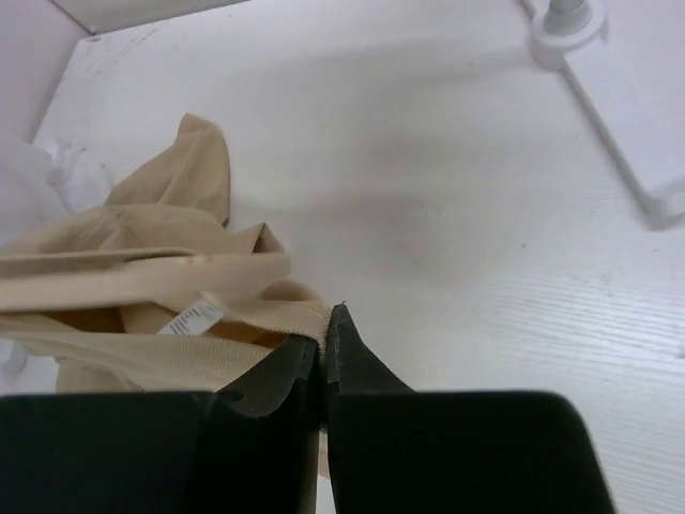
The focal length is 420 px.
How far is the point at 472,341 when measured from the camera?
32.6cm

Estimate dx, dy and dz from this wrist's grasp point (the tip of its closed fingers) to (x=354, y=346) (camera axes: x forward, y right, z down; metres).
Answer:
(-0.047, 0.008, 0.002)

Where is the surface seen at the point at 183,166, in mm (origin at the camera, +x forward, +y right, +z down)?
(498, -190, -111)

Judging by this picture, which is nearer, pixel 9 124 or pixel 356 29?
pixel 356 29

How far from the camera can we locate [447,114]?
0.395 m

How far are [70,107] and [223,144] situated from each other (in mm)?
365

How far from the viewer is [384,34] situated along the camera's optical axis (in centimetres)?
45.5

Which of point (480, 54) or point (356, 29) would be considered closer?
point (480, 54)

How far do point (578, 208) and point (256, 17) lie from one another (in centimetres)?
46.8

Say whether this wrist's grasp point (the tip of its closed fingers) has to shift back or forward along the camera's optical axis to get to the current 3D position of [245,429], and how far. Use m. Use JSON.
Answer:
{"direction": "back", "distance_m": 0.105}

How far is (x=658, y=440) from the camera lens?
0.264 metres

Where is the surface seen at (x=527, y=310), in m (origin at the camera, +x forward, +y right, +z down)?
(0.317, 0.138, 0.038)

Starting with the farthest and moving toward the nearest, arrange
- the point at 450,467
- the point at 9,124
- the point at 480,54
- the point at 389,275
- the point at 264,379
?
the point at 9,124, the point at 480,54, the point at 389,275, the point at 264,379, the point at 450,467

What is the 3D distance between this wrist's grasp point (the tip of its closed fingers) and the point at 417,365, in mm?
210

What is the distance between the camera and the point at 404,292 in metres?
0.361

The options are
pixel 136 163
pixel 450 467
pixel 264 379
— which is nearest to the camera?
pixel 450 467

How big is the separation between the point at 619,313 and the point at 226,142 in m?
0.432

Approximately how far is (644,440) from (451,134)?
0.908 feet

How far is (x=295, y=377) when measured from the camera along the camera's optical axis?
0.084 m

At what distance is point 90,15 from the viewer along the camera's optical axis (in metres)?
0.748

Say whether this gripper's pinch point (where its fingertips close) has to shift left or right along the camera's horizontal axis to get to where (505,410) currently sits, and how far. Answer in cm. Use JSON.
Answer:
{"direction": "right", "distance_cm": 1.8}

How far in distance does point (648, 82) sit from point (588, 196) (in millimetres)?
105

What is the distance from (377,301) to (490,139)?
173mm

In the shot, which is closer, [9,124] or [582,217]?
[582,217]

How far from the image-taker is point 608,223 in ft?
1.025

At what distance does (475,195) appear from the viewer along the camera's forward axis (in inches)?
14.20

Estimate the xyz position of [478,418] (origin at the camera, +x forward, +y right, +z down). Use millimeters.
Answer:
(32, 10, 12)
